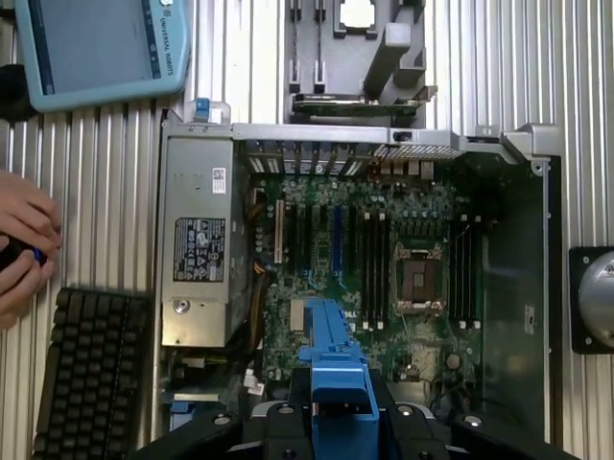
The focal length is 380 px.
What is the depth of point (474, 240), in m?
0.53
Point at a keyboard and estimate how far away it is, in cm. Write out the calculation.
Position in the image: (91, 374)
Edges: (45, 370), (141, 384)
Apparent size = √((141 − 45)² + (384 − 370)²) = 97 px
True size ≈ 12.5 cm
Distance = focal length × true size ÷ apparent size = 380 × 12.5 ÷ 97 = 49.0 cm
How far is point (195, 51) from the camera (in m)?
0.55
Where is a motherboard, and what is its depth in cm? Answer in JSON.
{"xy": [384, 260], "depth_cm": 52.8}
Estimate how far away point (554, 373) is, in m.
0.38
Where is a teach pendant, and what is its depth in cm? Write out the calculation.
Position in the image: (95, 49)
Edges: (23, 56), (187, 56)
Apparent size = 187 − 23 = 164 px
True size ≈ 22.7 cm
Distance = focal length × true size ÷ apparent size = 380 × 22.7 ÷ 164 = 52.6 cm
